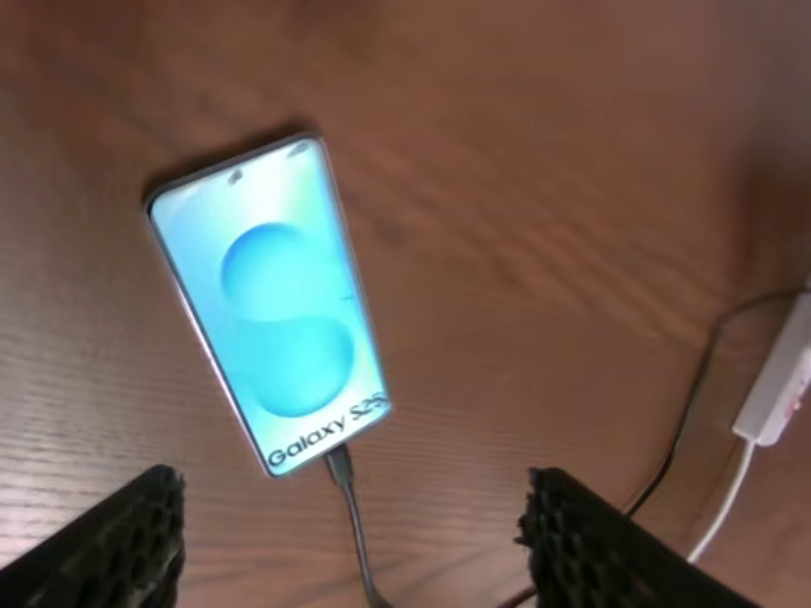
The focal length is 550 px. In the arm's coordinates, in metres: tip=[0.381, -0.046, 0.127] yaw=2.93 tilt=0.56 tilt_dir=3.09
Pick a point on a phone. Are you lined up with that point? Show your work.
Phone: pixel (249, 225)
Where the gripper would land: (155, 278)
Error right in the image ≈ 0.035 m
Error up in the image ≈ 0.018 m
Image right, in the arm's axes = (cos(yaw), sin(yaw)) = (cos(2.93), sin(2.93)) = (-0.978, 0.210)
Image up, in the arm's axes = (-sin(yaw), cos(yaw)) = (-0.210, -0.978)
Move = error right × image right + error up × image up = 0.035 × (-0.978, 0.210) + 0.018 × (-0.210, -0.978) = (-0.038, -0.010) m
Target = tip + move = (0.381, -0.046) + (-0.038, -0.010) = (0.343, -0.056) m
Length of the move = √((-0.038)² + (-0.010)²) = 0.039 m
Lined up (within 0.02 m)? 0.039 ≥ 0.02, so no
